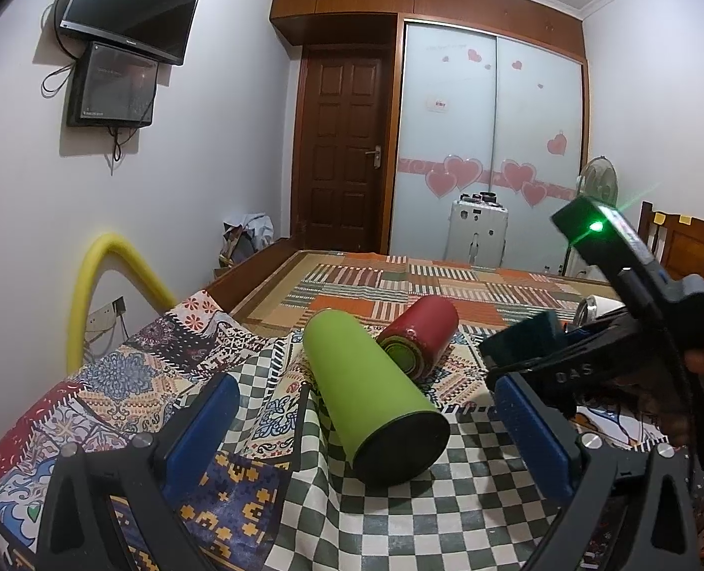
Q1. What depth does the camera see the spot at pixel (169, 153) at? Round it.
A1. 1.2 metres

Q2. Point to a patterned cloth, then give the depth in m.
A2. (132, 385), 0.3 metres

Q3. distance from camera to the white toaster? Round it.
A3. No white toaster in view

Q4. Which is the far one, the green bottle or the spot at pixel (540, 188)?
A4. The spot at pixel (540, 188)

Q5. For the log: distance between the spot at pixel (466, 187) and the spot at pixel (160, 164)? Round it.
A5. 1.9 metres

